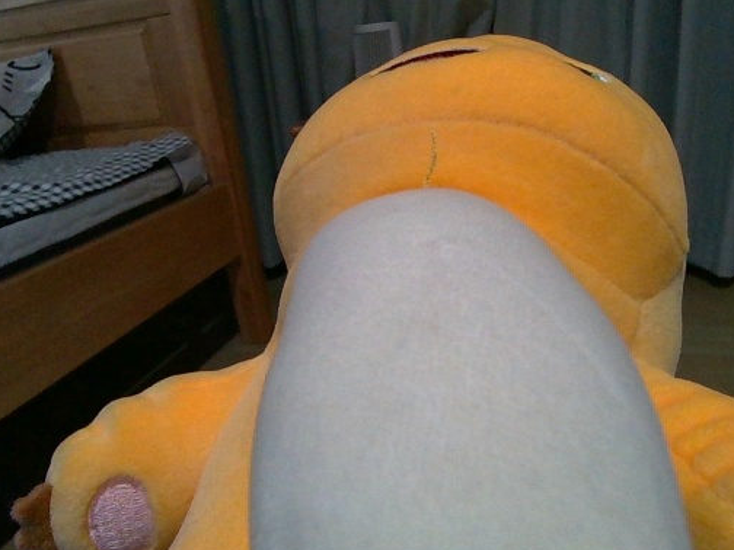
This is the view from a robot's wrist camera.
Question: Need the farther of the point at 527,425 and the point at 195,191 from the camera.
Answer: point at 195,191

Question: Who's farther from the camera here, the point at 158,114 or the point at 281,521?
Answer: point at 158,114

Question: Please compute the straight-line distance between the point at 158,114 and the point at 195,191. Give it in millimeters. Just the number.
Answer: 206

Question: How far is the point at 402,541 from where the picture was taken (millimeters)? Just the number.
Answer: 77

Question: What's the z-distance of the point at 208,54 from the camera (millimeters)? Just the number.
Answer: 1065

Question: I'd like to know the distance between the point at 281,521 and the point at 527,425. Give it in millimeters. Just the number.
Answer: 42

Question: How distant is the point at 208,54 from the point at 402,541 (millimeters)? Just the number.
Answer: 1123

